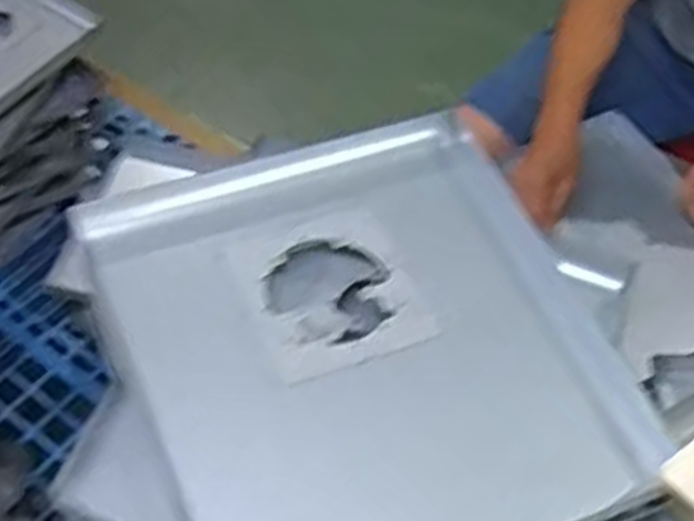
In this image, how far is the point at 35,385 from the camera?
1433 mm

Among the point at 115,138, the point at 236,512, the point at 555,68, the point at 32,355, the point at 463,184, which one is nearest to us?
the point at 236,512

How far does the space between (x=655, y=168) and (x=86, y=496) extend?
0.799m

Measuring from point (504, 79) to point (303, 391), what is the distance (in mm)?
721

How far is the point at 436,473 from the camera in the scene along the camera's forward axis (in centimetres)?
65.6

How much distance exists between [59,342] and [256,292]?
2.792 feet

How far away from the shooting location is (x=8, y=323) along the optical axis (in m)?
1.496

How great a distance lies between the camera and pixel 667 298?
109.6cm

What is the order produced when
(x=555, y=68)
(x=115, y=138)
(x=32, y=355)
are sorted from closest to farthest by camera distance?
(x=555, y=68), (x=32, y=355), (x=115, y=138)

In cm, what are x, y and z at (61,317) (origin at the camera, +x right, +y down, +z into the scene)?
(-43.5, 8.7, 150.0)

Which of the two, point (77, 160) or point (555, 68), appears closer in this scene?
point (555, 68)

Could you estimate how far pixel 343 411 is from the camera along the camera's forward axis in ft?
2.249

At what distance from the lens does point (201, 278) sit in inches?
28.49

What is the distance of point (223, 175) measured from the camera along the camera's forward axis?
78.0 cm

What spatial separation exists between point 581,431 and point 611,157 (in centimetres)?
59.6

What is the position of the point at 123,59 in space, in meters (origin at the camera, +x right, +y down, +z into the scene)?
(-0.486, -0.437, 2.167)

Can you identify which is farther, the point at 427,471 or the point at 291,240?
the point at 291,240

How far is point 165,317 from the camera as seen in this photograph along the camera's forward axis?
0.705 metres

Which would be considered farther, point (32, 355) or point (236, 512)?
point (32, 355)

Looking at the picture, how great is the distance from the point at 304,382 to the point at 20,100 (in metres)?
0.939

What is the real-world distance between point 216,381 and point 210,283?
0.076m

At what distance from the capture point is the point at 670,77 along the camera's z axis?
4.270ft

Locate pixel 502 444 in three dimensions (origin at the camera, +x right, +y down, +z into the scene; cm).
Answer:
(10.4, 12.3, 66.7)
